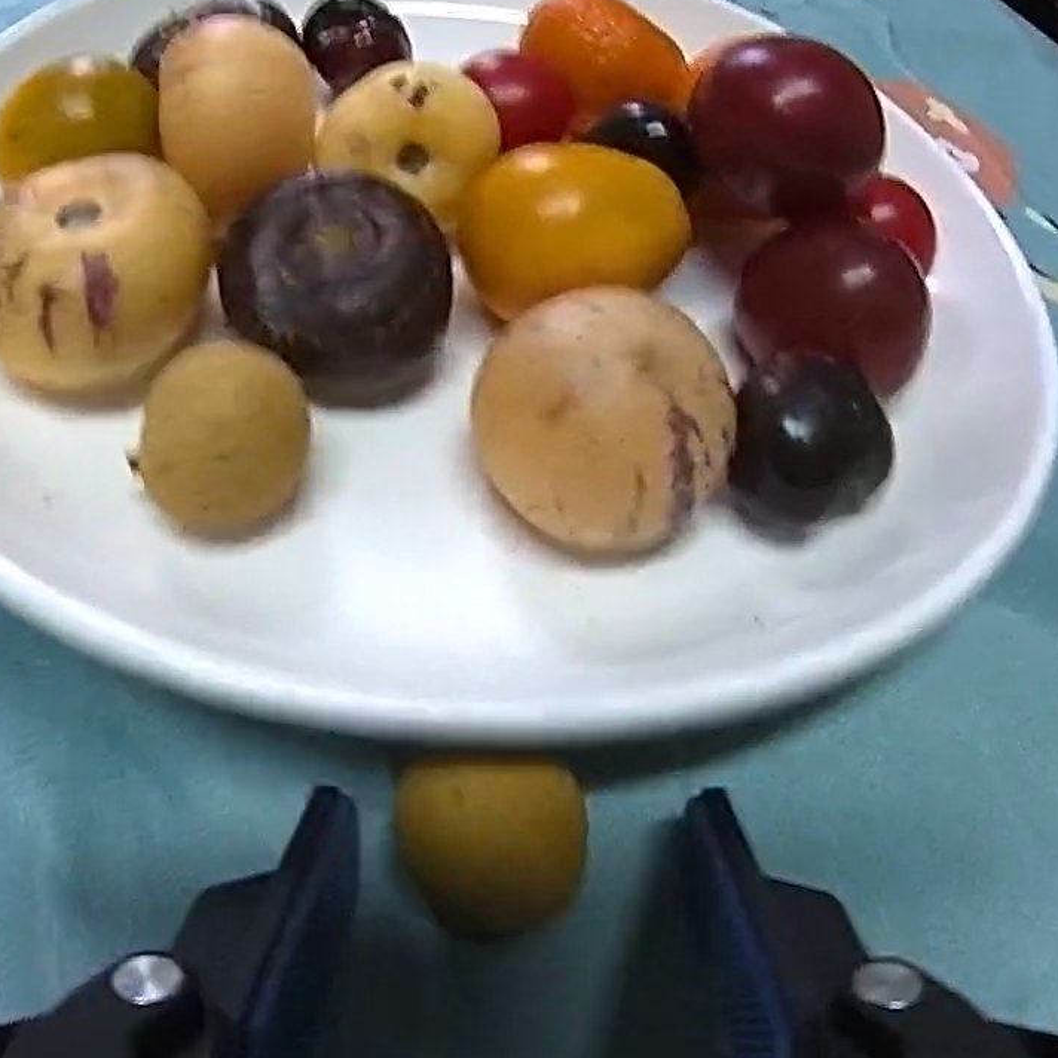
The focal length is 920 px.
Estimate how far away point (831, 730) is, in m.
0.14
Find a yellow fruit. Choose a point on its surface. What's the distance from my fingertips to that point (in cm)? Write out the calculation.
Where the fingertips would meet: at (516, 814), depth ≈ 13.1 cm
Yellow fruit: at (491, 846), depth ≈ 10.8 cm
Ahead = object depth - fingertip depth = 10.8 - 13.1 = -2.3 cm
Right of the fingertips ≈ -0.3 cm
Down from the fingertips ≈ -0.2 cm
Straight-line distance = sqrt(ahead^2 + right^2 + down^2) = sqrt((-2.3)^2 + (-0.3)^2 + (-0.2)^2) = 2.3 cm
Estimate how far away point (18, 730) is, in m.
0.12
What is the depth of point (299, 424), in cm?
13.4
